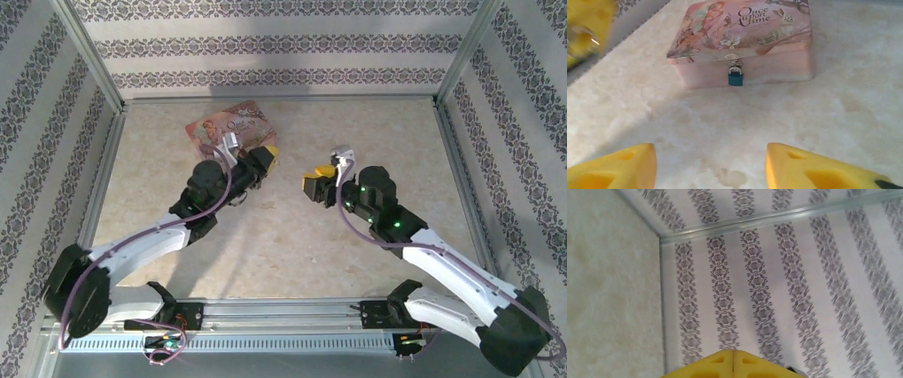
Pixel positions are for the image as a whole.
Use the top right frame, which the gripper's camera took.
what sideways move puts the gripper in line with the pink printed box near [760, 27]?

Approximately 8.4 centimetres right.

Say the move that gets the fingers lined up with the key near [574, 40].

That's 7.0 centimetres left and 2.7 centimetres up.

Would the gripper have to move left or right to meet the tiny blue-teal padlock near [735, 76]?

Right!

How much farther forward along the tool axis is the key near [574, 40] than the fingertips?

Roughly 5.1 centimetres ahead of the tips.

